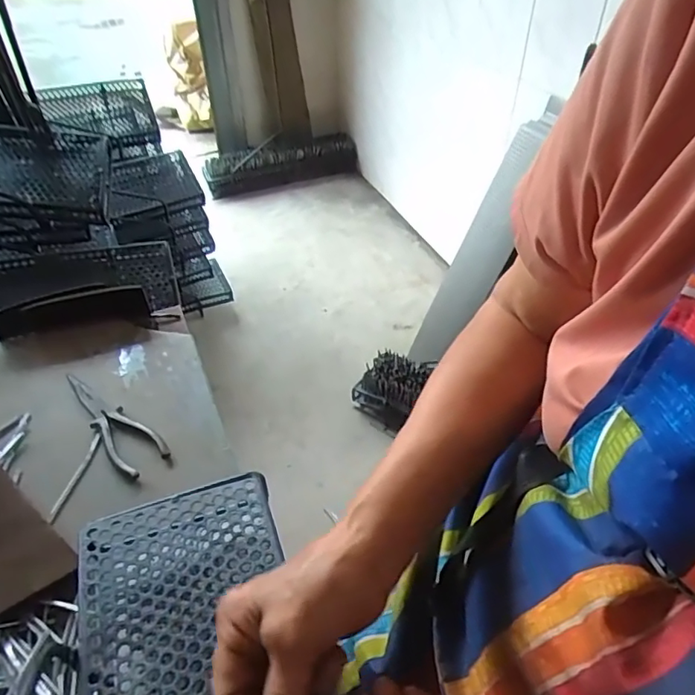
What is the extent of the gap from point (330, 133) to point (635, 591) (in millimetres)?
2233

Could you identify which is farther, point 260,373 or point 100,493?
point 260,373

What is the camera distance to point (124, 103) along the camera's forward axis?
127.5 centimetres

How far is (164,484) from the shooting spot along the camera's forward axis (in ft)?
1.805

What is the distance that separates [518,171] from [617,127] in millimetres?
962

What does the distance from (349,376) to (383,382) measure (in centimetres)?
16.8

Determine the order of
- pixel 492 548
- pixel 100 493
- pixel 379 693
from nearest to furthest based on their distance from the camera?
pixel 379 693 → pixel 492 548 → pixel 100 493

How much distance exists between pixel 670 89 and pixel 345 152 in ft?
7.057

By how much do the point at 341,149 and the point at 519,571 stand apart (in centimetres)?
213.9

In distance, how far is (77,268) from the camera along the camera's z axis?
904 millimetres

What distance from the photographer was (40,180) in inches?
33.04

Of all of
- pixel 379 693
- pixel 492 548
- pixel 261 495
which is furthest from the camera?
pixel 261 495

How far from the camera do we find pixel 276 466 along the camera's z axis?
1.187 metres

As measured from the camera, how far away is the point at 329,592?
0.949 feet

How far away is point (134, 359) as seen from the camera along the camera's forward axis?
2.186 feet

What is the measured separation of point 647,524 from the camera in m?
0.219

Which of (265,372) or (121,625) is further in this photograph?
(265,372)

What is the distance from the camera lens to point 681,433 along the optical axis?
208 mm

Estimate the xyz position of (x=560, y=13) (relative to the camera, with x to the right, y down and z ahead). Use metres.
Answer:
(0.423, -0.664, 1.072)

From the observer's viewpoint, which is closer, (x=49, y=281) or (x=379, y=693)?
(x=379, y=693)

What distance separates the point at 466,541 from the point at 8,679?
0.354 m

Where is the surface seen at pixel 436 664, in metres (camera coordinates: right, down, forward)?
(0.064, 0.228, 0.389)

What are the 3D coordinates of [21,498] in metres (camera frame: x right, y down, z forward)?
(-0.313, 0.146, 0.520)
